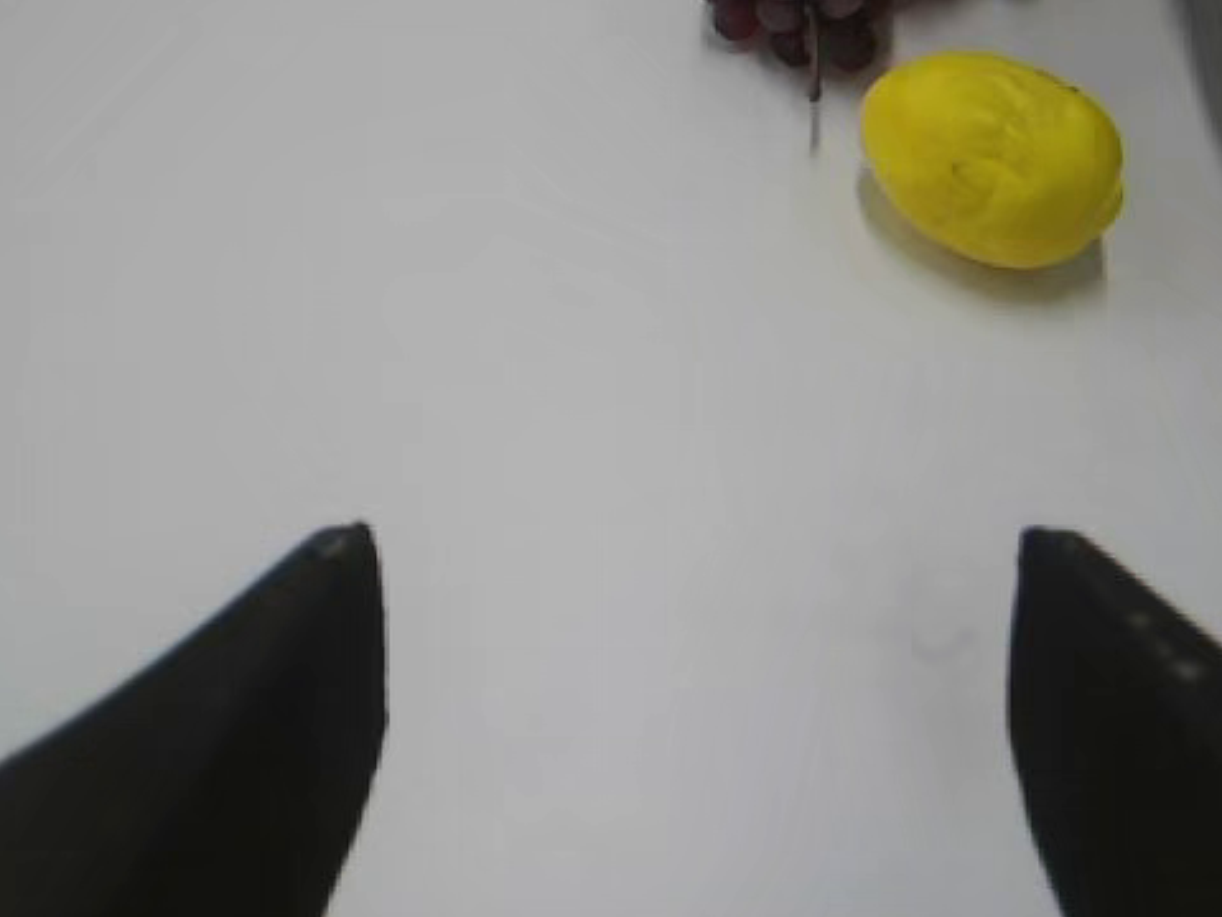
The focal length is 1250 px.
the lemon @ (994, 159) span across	86mm
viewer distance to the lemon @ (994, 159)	378mm
